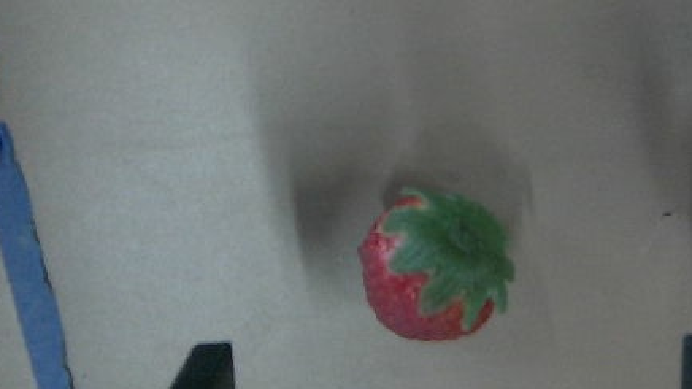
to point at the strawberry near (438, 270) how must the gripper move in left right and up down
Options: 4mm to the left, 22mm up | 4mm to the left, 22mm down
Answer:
4mm to the left, 22mm up
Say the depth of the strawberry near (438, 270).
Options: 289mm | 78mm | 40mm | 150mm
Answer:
150mm
